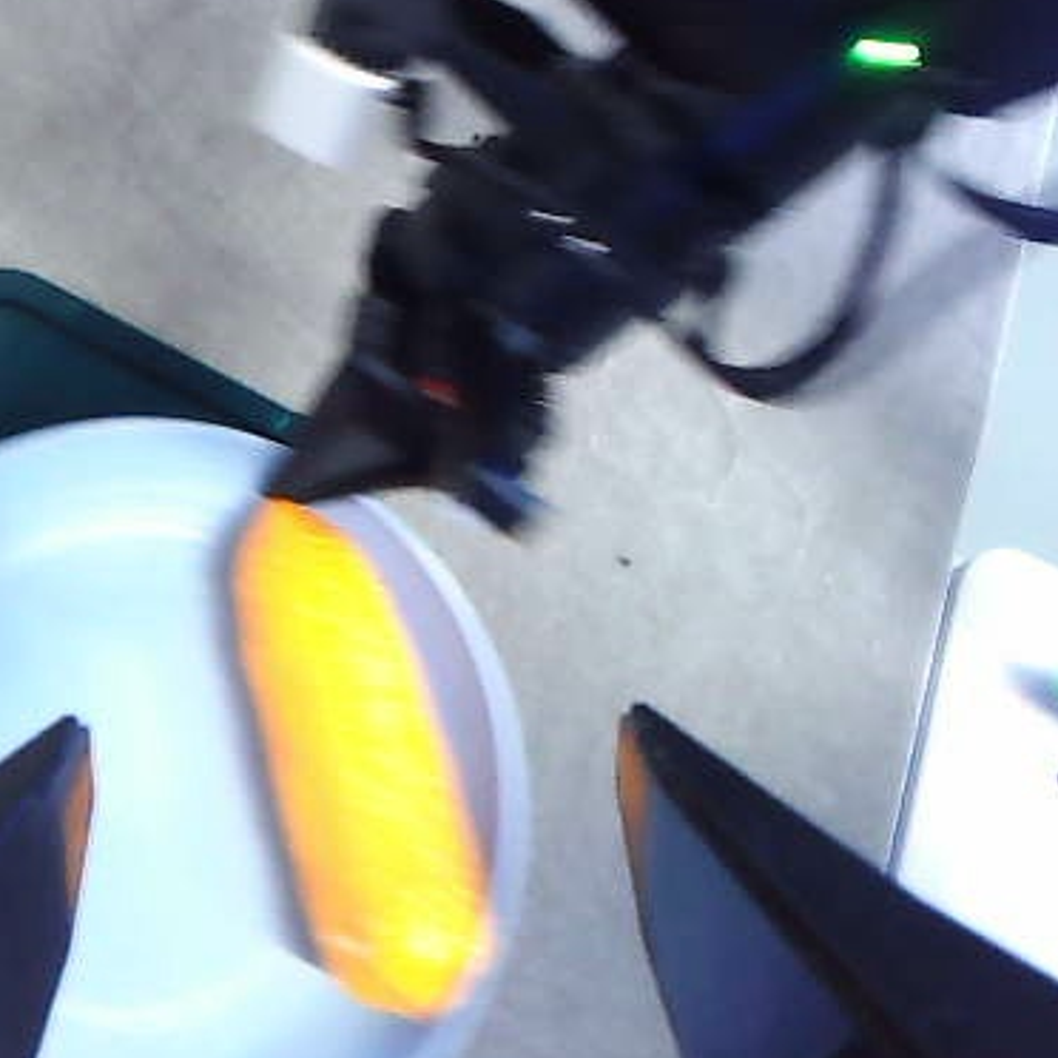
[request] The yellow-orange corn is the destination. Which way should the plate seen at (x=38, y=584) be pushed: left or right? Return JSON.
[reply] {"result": "right"}
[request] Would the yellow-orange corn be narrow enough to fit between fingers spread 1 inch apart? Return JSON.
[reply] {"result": false}
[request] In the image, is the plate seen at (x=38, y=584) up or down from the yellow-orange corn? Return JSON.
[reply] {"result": "up"}
